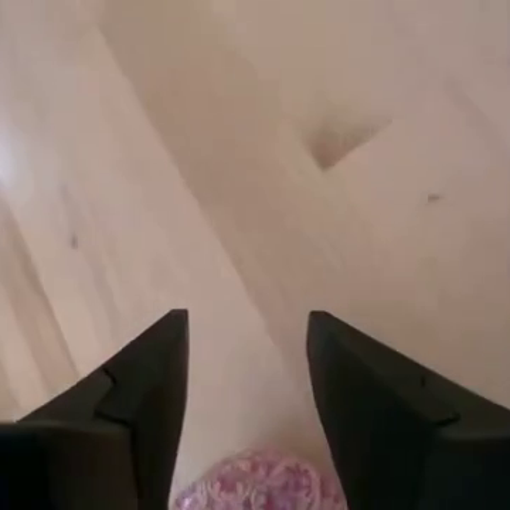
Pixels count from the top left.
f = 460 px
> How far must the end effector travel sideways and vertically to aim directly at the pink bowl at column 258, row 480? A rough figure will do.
0.01m to the right, 0.08m down
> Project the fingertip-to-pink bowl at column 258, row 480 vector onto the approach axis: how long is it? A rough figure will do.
0.03m
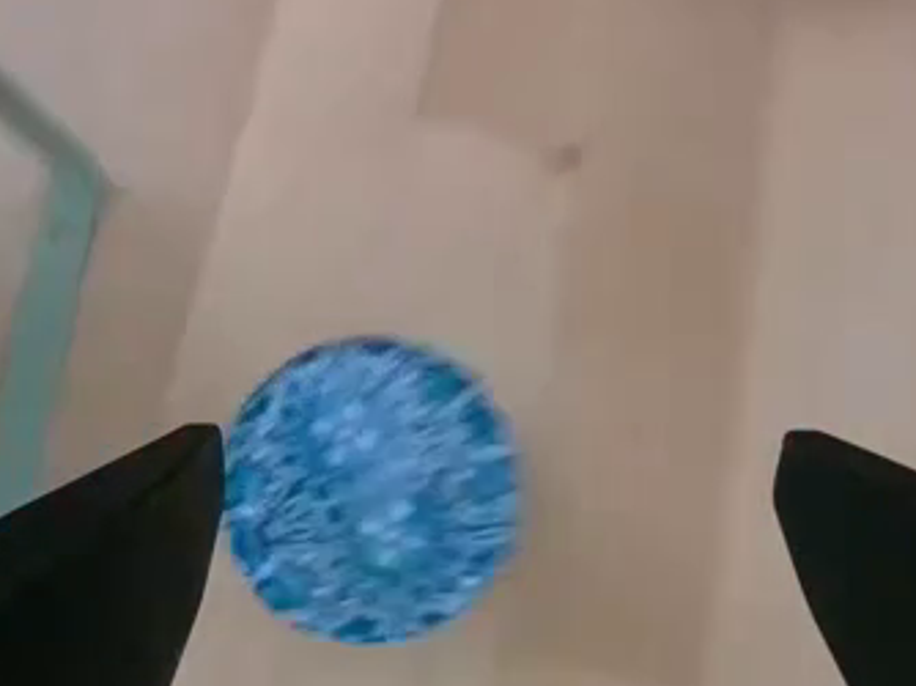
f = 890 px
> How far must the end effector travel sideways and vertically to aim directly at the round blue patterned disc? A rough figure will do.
0.02m to the left, 0.04m down
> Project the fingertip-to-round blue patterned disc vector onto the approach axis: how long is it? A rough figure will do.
0.06m
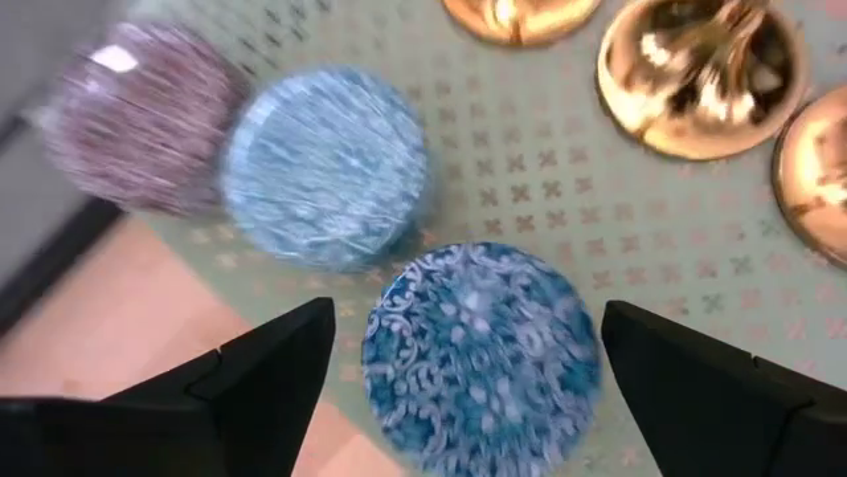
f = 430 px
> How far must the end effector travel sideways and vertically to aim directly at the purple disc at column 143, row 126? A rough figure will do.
0.10m to the left, 0.04m up
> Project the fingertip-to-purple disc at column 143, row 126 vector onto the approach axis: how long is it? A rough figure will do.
0.04m
